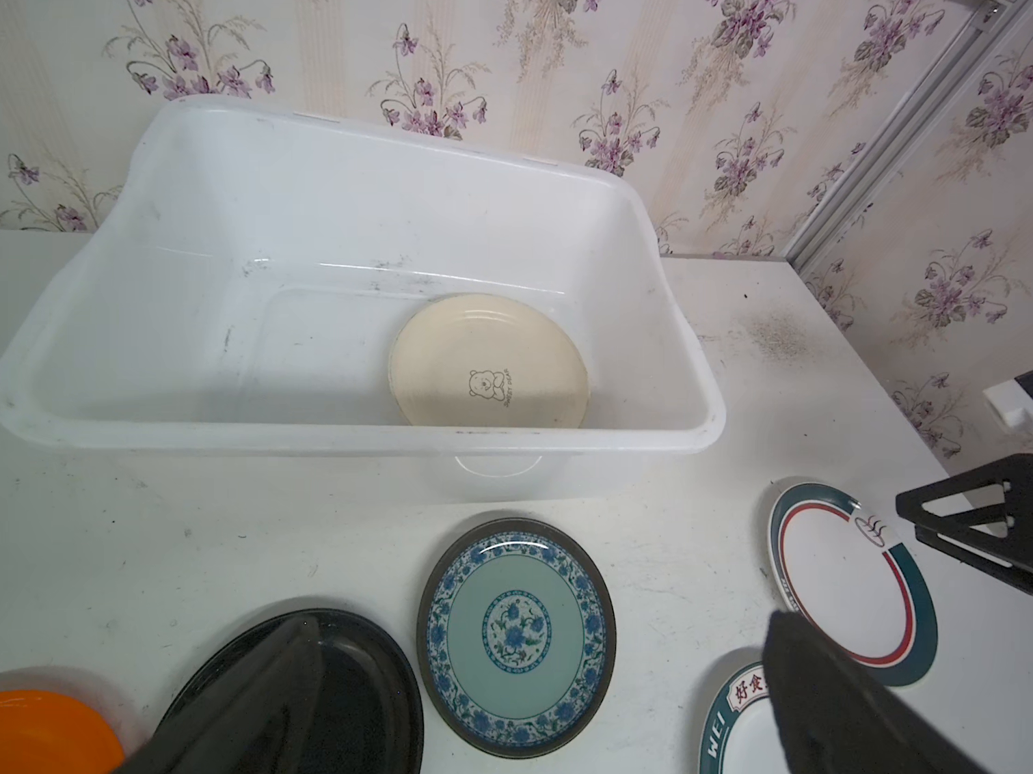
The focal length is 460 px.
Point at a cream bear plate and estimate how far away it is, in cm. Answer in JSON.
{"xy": [484, 360], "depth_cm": 46.5}
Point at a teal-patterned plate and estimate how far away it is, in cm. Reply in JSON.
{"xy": [516, 613], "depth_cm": 35.7}
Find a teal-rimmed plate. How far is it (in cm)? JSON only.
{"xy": [844, 565], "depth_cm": 47.2}
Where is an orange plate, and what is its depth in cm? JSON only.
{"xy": [24, 741], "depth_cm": 24.5}
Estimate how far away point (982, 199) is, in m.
0.615
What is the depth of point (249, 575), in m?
0.327
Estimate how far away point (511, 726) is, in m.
0.313
